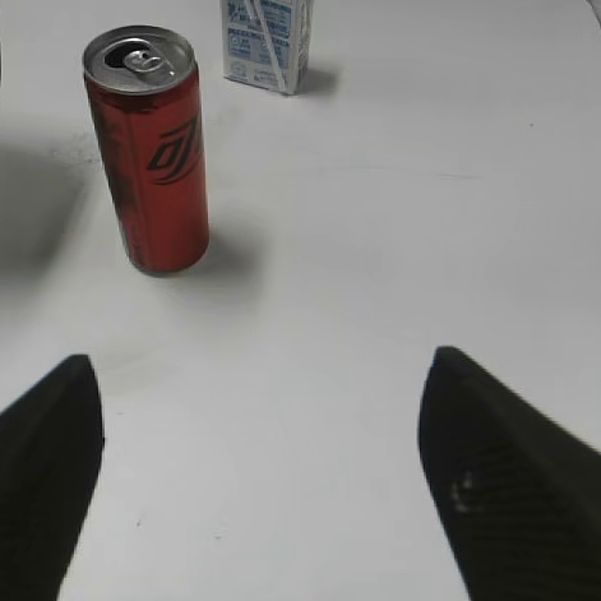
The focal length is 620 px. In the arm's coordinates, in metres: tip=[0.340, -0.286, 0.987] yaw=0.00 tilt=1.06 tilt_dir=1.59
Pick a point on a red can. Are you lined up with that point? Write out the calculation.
Red can: pixel (142, 74)
Spot straight below the gripper: (273, 587)
Gap right in the image ~ -0.054 m
Gap up in the image ~ 0.192 m
Image right, in the arm's axes = (cos(yaw), sin(yaw)) = (cos(0.00), sin(0.00)) = (1.000, 0.000)
Image up, in the arm's axes = (-sin(yaw), cos(yaw)) = (0.000, 1.000)
Move = gap right * image right + gap up * image up = -0.054 * (1.000, 0.000) + 0.192 * (0.000, 1.000) = (-0.054, 0.192) m
Goal = tip + move = (0.340, -0.286) + (-0.054, 0.192) = (0.286, -0.094) m
Distance to move = sqrt((-0.054)**2 + 0.192**2) = 0.199 m
Lined up (within 0.02 m)? 0.199 >= 0.02, so no
